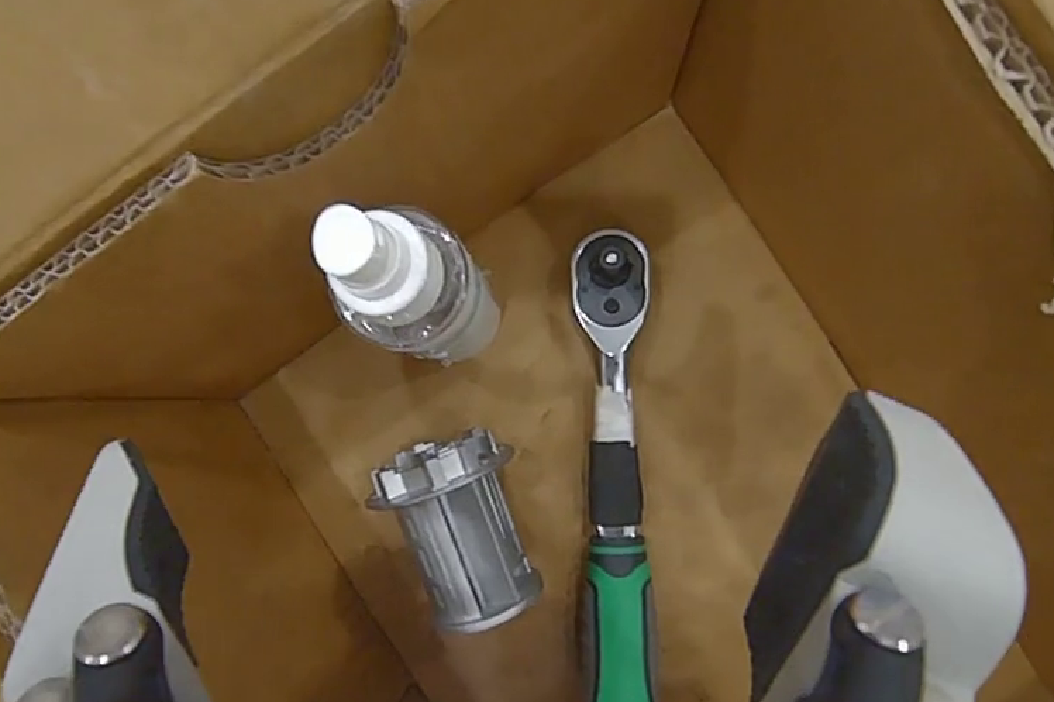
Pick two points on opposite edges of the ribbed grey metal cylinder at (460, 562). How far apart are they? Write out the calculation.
Physical size ~ 6.7 cm
Edge pixels: (430, 442), (478, 631)
Apparent size = sqrt((478 - 430)**2 + (631 - 442)**2) = 195 px
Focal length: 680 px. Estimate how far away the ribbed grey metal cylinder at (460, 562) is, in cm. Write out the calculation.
Depth = focal length * physical size / apparent size = 680 * 6.7 / 195 = 23.4 cm
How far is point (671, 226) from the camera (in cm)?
27.8
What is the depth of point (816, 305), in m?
0.261
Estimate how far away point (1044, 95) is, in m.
0.118
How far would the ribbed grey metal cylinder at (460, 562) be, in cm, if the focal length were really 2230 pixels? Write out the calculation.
Depth = focal length * physical size / apparent size = 2230 * 6.7 / 195 = 76.6 cm
